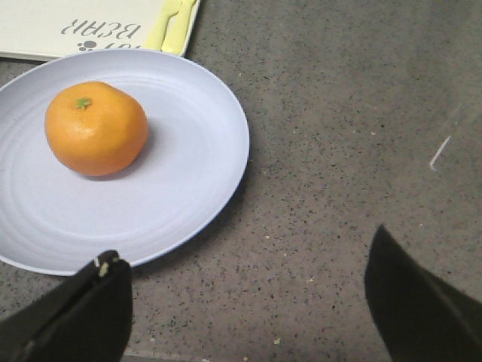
1. which way from the plate at (x=62, y=216) are the jaws in the image, right or left?
right
2. Seen in this image, does the gripper lie right or left of the orange at (x=96, y=124)?
right
3. In the image, to move the plate at (x=62, y=216) to the orange at (x=96, y=124), is the direction down or up?
up
